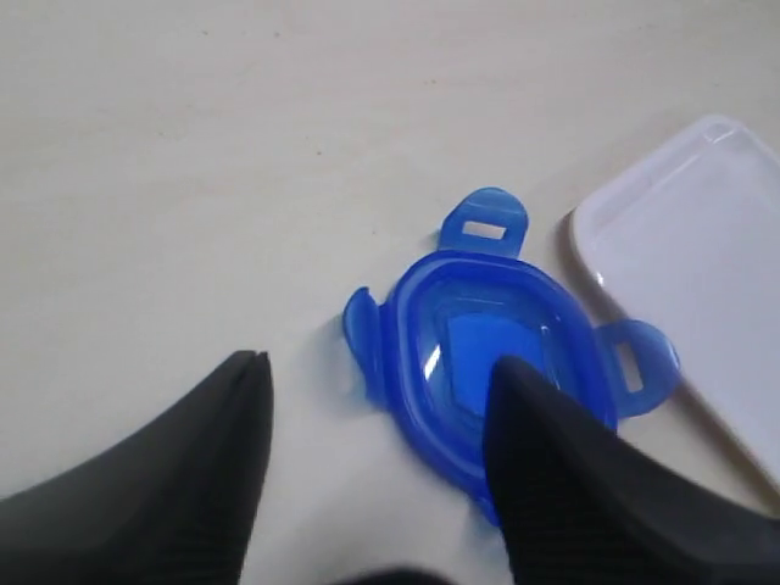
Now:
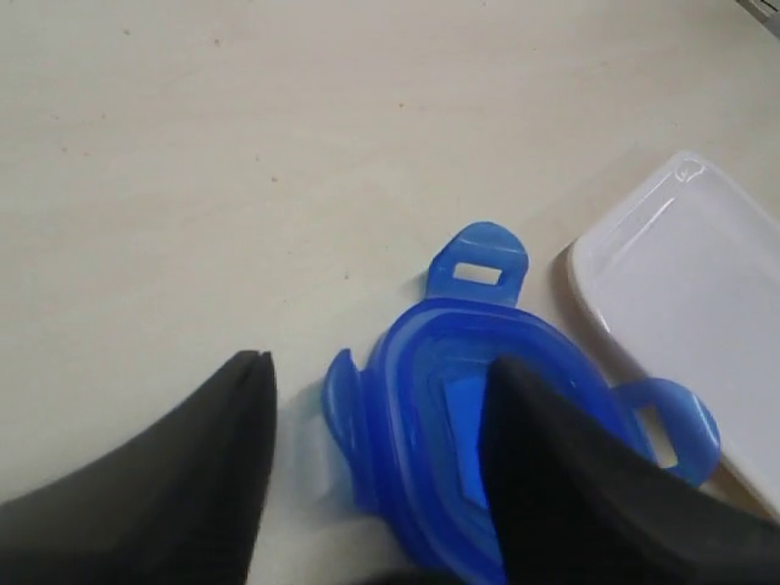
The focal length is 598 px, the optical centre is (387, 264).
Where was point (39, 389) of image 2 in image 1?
[150, 309]
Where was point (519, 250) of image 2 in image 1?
[522, 212]
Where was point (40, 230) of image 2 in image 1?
[145, 197]
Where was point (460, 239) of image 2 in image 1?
[468, 202]
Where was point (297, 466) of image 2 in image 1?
[328, 372]
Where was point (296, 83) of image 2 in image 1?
[340, 66]
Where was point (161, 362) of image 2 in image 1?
[231, 294]
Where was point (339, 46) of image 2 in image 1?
[379, 28]
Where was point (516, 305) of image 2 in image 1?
[517, 256]
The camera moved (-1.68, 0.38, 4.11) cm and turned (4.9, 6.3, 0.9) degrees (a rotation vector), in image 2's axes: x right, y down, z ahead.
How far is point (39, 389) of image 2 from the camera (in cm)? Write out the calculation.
In image 1: (150, 309)
Lens distortion: small
Corrected for the turn = (150, 309) rotated by (-4.9, -6.3, -0.9) degrees = (68, 369)
Shift in x = 68 - 39 = 29 px
Pixels from centre = 68 - 387 = -319 px
Depth = (focal length × move right - pixels from centre × move ahead) / shift = (598 × (-1.68) - (-319) × 4.11) / 29 = (-1004.64 - (-1311.09)) / 29 = 306.45 / 29 = 10.6 cm
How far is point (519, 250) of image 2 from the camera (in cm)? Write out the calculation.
In image 1: (522, 212)
Lens distortion: small
Corrected for the turn = (522, 212) rotated by (-4.9, -6.3, -0.9) degrees = (453, 262)
Shift in x = 453 - 519 = -66 px
Pixels from centre = 453 - 387 = 66 px
Depth = (focal length × move right - pixels from centre × move ahead) / shift = (598 × (-1.68) - 66 × 4.11) / (-66) = (-1004.64 - 271.26) / (-66) = -1275.9 / (-66) = 19.3 cm
